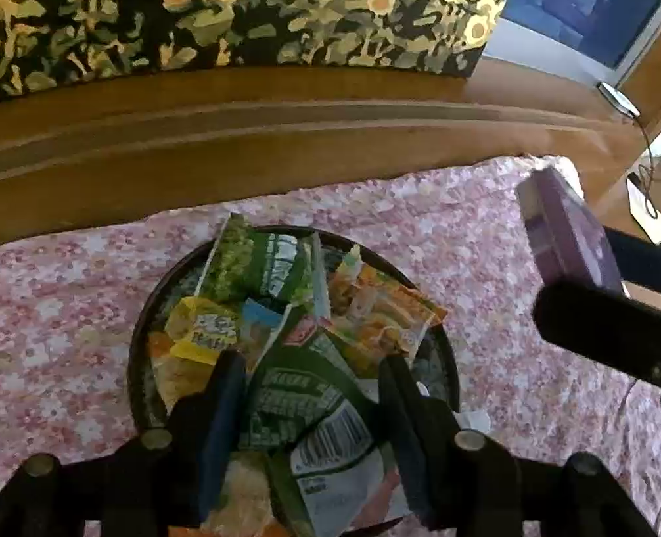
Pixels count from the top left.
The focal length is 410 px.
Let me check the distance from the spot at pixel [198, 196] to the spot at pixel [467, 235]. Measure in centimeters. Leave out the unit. 20.1
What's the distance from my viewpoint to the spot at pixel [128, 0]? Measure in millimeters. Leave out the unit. 138
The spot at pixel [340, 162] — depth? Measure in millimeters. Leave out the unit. 244
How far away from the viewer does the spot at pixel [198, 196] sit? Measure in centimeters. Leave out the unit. 20.8
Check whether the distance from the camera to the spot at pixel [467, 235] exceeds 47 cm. No.
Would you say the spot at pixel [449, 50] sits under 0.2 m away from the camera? No.
